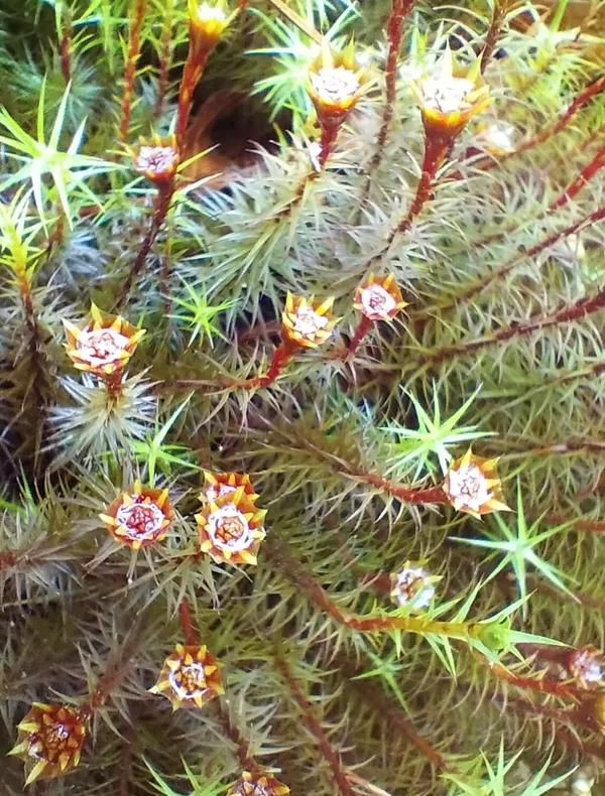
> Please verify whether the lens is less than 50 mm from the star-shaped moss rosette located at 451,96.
No
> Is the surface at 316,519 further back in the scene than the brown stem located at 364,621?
Yes
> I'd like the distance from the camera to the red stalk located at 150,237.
Approximately 120 mm
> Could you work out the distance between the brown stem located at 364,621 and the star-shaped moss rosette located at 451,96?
Approximately 51 mm
